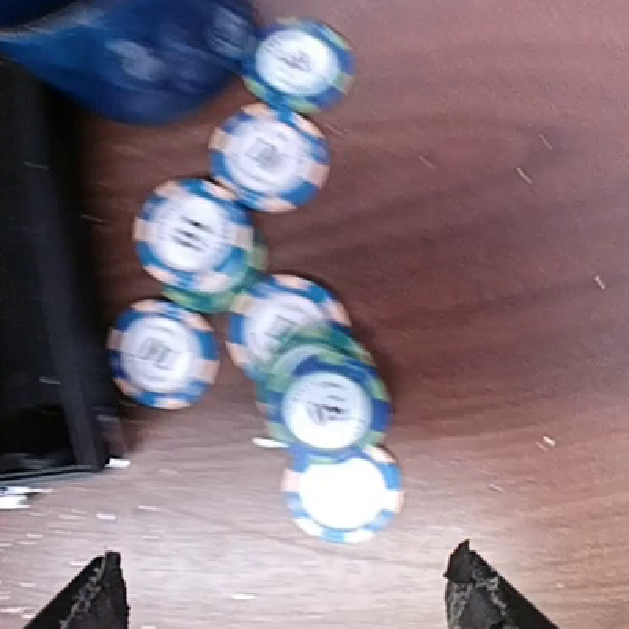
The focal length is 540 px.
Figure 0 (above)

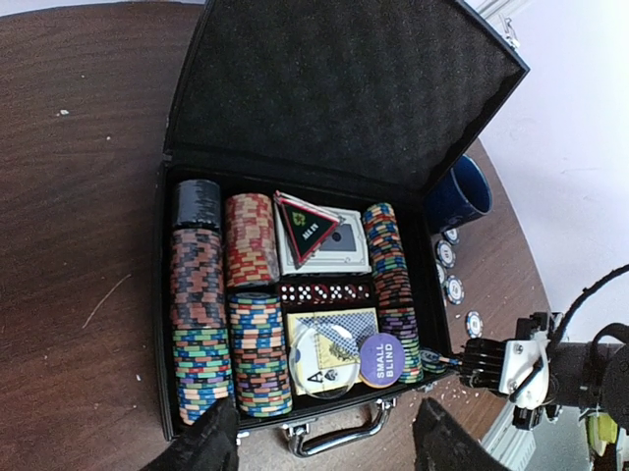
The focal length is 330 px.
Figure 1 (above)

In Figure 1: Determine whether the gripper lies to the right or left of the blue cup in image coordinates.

Left

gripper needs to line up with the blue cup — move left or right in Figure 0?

Left

